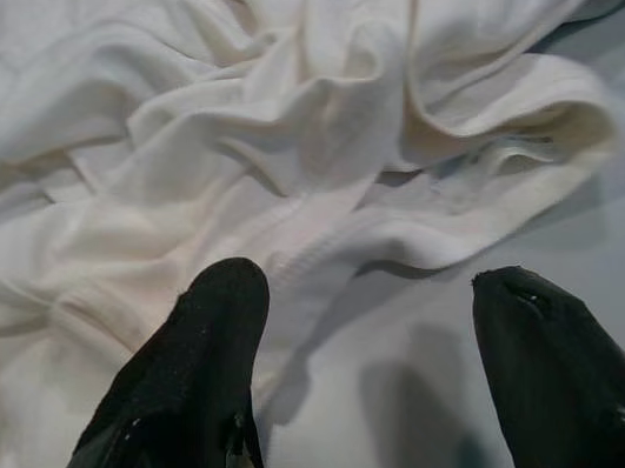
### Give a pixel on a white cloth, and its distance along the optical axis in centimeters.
(x=305, y=142), 14.2 cm

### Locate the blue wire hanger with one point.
Not in the image

